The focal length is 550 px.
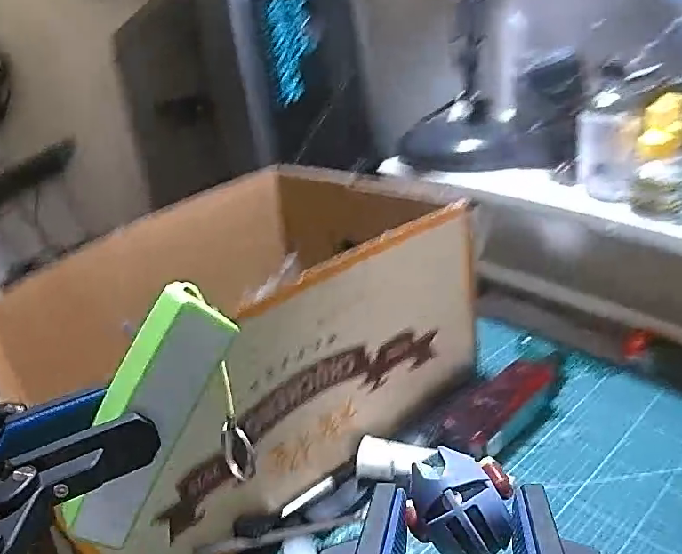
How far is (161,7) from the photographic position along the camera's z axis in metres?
0.66

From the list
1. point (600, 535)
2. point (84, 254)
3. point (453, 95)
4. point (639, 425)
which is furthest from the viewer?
point (453, 95)

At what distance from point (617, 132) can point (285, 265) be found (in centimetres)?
38.7

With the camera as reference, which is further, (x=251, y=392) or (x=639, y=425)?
(x=639, y=425)

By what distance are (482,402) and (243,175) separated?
412 millimetres

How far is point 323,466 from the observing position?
36.3cm

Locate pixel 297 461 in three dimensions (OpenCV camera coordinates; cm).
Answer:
(-3.1, 11.9, 34.6)

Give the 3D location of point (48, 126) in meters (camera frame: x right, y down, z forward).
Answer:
(-0.590, -0.313, 0.957)

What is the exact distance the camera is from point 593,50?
424 millimetres

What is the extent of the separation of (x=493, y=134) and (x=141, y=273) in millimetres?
369

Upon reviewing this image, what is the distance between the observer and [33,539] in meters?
0.13

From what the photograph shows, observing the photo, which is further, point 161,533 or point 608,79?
point 608,79

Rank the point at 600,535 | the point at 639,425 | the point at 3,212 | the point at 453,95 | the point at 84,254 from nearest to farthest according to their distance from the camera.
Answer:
the point at 600,535 < the point at 639,425 < the point at 84,254 < the point at 453,95 < the point at 3,212

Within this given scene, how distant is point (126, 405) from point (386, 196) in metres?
0.33

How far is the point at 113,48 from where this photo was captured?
893 millimetres

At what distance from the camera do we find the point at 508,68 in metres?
0.55

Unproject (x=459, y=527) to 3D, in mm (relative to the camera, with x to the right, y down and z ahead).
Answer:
(23, 51, 102)

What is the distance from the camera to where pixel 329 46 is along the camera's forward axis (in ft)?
2.03

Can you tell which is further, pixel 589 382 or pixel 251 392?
pixel 589 382

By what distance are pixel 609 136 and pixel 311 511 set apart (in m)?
0.34

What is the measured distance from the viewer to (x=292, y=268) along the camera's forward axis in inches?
24.97

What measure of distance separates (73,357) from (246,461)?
0.887 ft

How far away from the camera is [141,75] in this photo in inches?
32.02
